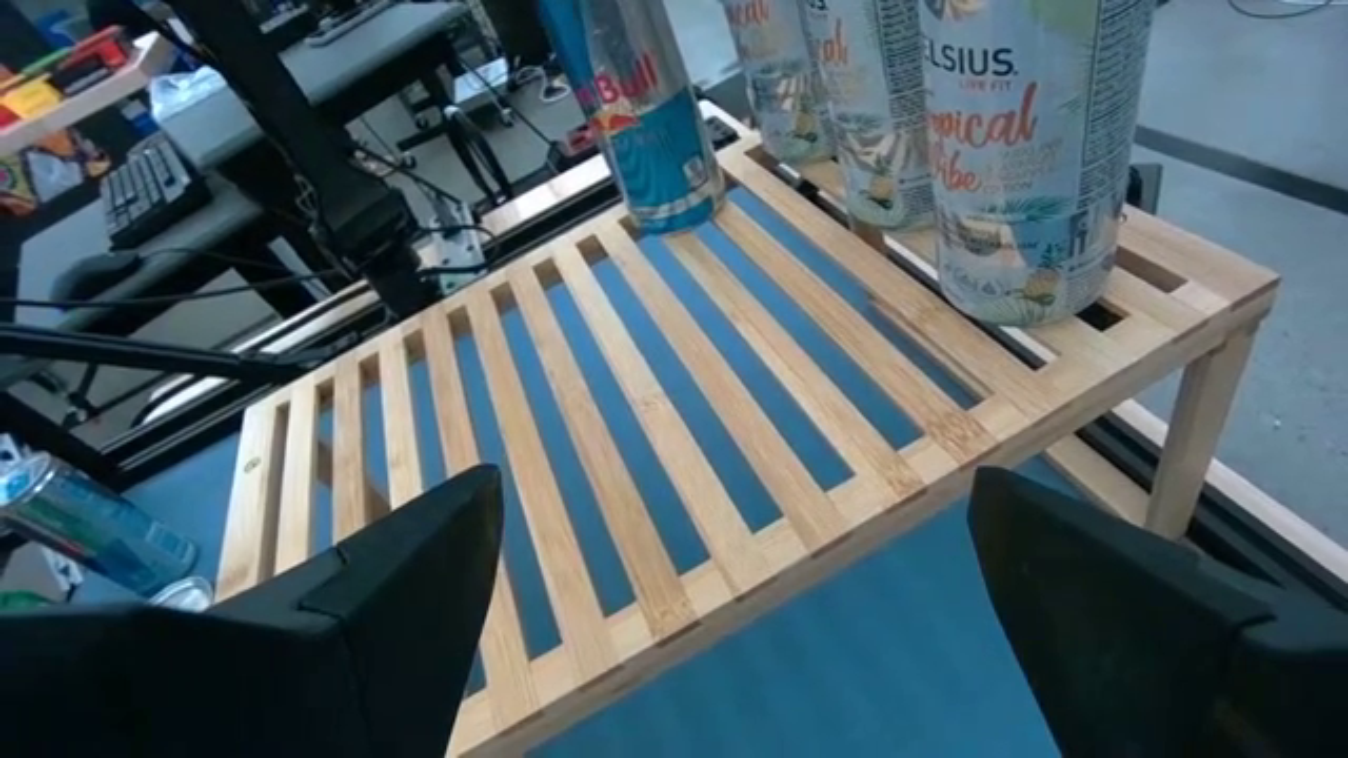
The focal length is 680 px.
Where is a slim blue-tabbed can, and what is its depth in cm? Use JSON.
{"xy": [57, 506], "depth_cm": 48.0}
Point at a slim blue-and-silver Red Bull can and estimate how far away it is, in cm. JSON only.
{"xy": [611, 34], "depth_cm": 28.5}
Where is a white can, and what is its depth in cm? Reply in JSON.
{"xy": [1037, 62], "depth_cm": 16.8}
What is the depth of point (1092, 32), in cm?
16.2
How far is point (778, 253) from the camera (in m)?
0.312
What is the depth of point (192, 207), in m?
1.012
